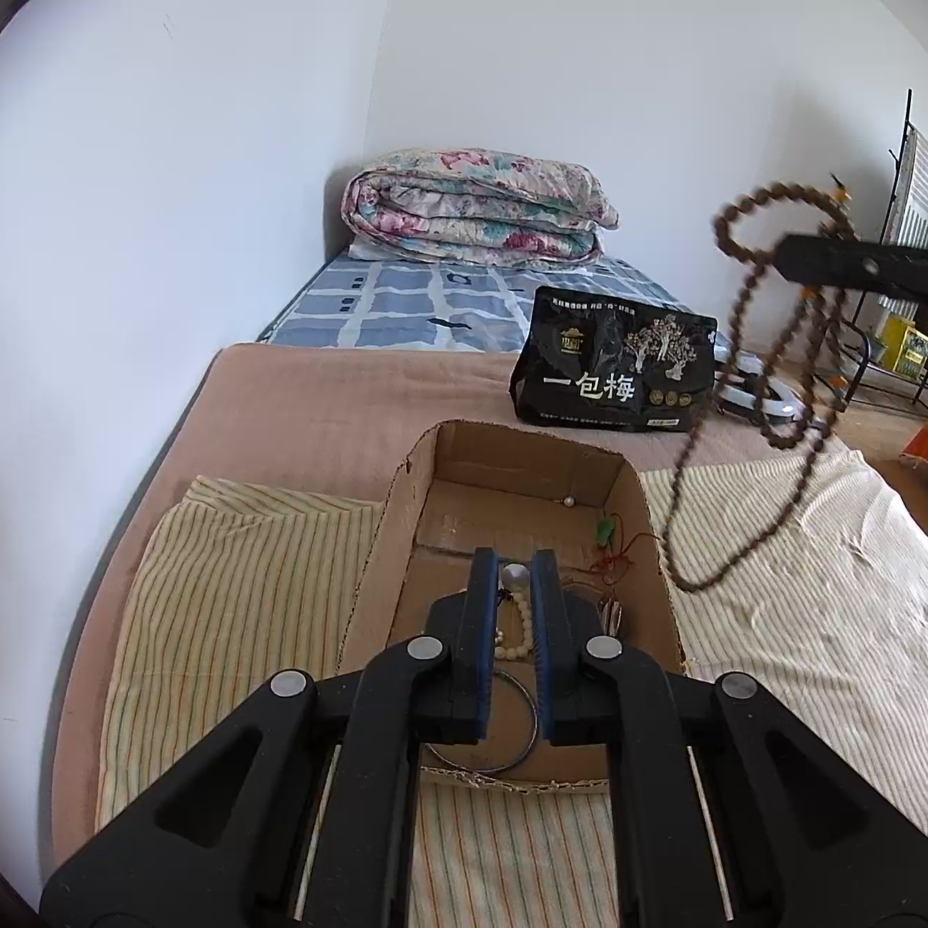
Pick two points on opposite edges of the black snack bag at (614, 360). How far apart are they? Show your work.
Actual size ≈ 14.9 cm
Opposite edges: (605, 428), (623, 298)
Apparent size = √((623 − 605)² + (428 − 298)²) = 131 px
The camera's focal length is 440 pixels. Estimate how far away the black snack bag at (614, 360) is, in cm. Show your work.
Distance = focal length × actual size / apparent size = 440 × 14.9 / 131 = 50.0 cm
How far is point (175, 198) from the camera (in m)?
0.297
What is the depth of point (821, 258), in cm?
11.5
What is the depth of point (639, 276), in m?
1.380
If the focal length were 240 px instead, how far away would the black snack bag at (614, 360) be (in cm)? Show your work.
Distance = focal length × actual size / apparent size = 240 × 14.9 / 131 = 27.3 cm
